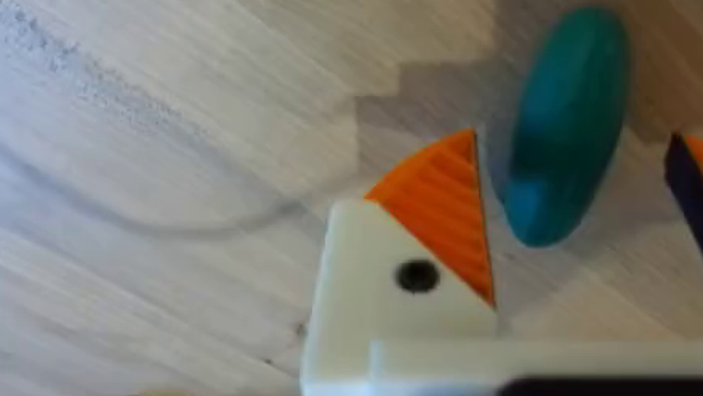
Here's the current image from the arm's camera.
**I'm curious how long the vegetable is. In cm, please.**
~8.2 cm.

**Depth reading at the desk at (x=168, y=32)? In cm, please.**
~18.7 cm.

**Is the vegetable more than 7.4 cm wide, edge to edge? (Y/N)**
N.

